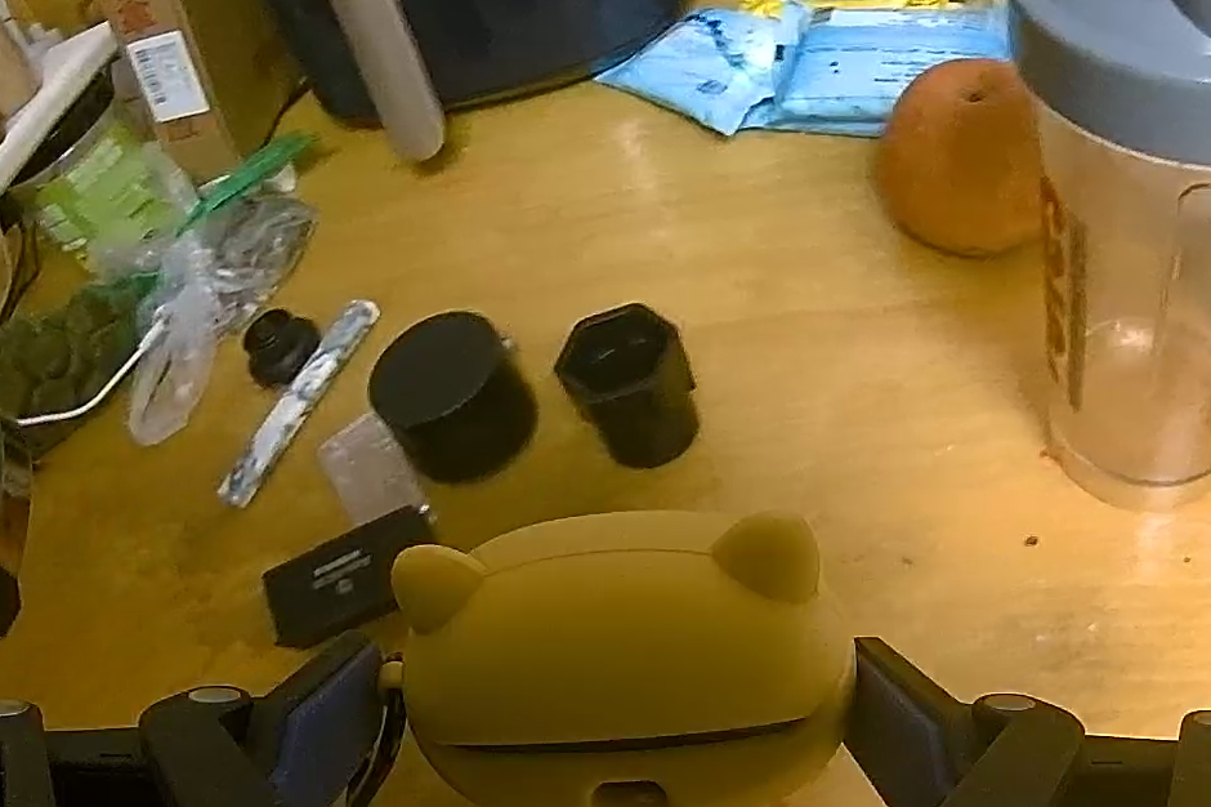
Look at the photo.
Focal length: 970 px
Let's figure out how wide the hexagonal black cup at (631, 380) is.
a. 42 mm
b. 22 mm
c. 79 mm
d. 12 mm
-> a
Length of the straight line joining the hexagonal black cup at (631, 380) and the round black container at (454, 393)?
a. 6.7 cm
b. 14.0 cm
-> a
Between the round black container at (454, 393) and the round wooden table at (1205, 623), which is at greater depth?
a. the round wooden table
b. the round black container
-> b
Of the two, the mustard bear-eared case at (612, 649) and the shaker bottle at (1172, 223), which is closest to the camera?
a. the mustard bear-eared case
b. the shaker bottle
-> a
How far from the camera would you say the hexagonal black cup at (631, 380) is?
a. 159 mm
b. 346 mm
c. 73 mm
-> b
